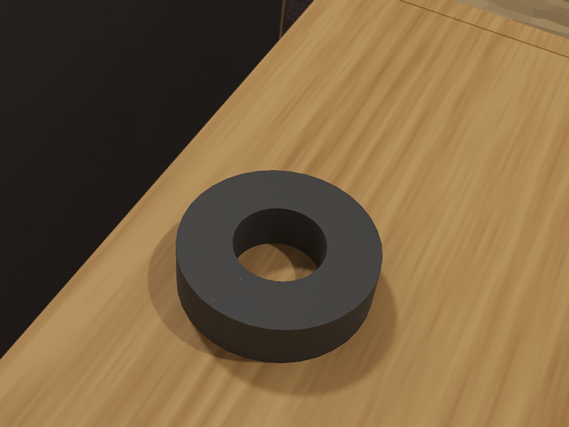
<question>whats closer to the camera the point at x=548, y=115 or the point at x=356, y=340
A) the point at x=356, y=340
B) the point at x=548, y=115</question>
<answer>A</answer>
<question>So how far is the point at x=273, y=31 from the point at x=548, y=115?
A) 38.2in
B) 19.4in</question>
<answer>A</answer>
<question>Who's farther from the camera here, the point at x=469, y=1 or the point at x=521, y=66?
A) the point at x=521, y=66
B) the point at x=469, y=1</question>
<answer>B</answer>
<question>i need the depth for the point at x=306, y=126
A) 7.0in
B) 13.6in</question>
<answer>B</answer>
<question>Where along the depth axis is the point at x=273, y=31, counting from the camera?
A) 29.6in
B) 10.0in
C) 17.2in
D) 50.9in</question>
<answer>D</answer>
